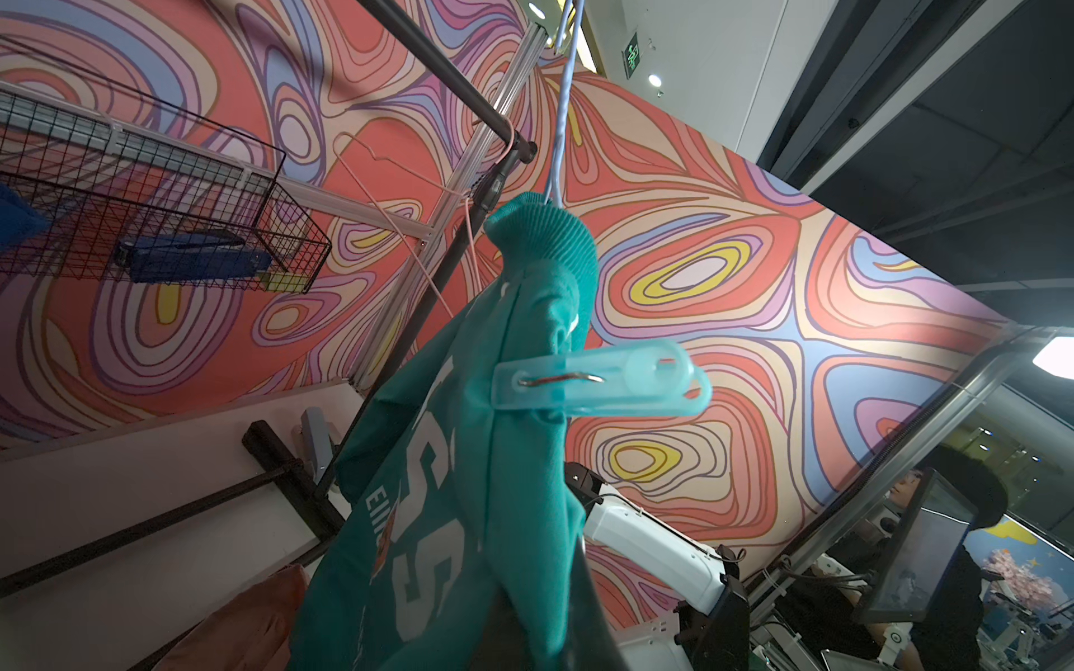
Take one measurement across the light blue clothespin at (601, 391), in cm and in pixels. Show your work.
True span ~ 1.4 cm
Edge pixels: (601, 348), (601, 416)
Span in the image = 416 - 348 = 68 px
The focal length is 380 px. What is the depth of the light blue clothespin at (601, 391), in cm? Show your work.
Distance = focal length * true span / span in the image = 380 * 1.4 / 68 = 7.8 cm
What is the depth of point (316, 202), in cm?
68.3
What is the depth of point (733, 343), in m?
0.742
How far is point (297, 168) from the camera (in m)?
0.631
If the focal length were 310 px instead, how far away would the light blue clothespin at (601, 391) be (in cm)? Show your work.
Distance = focal length * true span / span in the image = 310 * 1.4 / 68 = 6.4 cm
